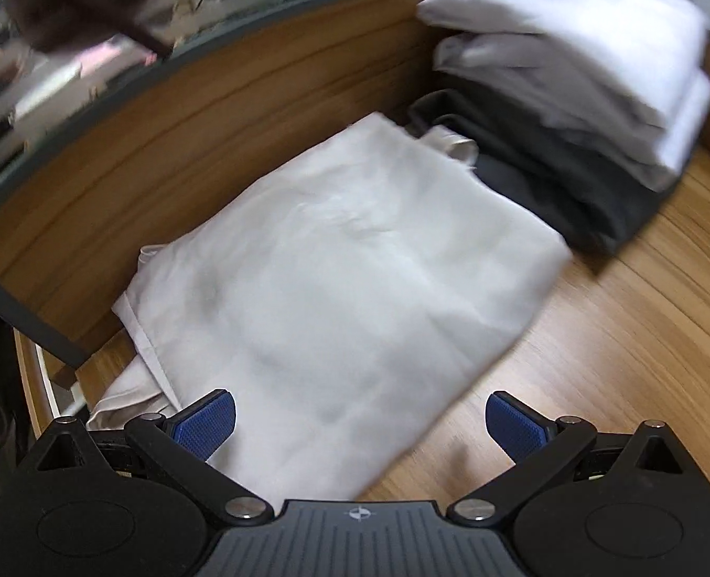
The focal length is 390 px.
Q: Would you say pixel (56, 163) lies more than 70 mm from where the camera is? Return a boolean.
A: true
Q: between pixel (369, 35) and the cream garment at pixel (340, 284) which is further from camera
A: pixel (369, 35)
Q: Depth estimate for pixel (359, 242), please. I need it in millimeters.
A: I'd estimate 223 mm.
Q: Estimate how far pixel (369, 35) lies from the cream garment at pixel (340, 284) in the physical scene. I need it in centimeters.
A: They're about 19.0 cm apart.
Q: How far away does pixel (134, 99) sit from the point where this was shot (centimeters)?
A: That's 16.9 cm.
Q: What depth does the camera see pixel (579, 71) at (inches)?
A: Estimated at 7.5 in.
